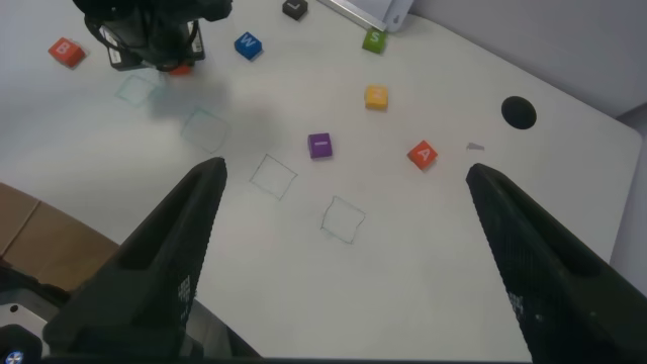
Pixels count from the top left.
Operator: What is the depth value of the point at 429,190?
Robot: 46.9 centimetres
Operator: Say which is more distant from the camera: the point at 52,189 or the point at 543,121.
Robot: The point at 543,121
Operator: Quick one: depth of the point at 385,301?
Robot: 42.0 centimetres
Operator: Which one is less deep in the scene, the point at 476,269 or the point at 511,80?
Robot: The point at 476,269
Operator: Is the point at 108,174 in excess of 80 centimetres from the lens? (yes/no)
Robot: No
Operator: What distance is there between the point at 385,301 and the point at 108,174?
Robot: 39.8 centimetres
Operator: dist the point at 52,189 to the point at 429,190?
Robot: 50.2 centimetres
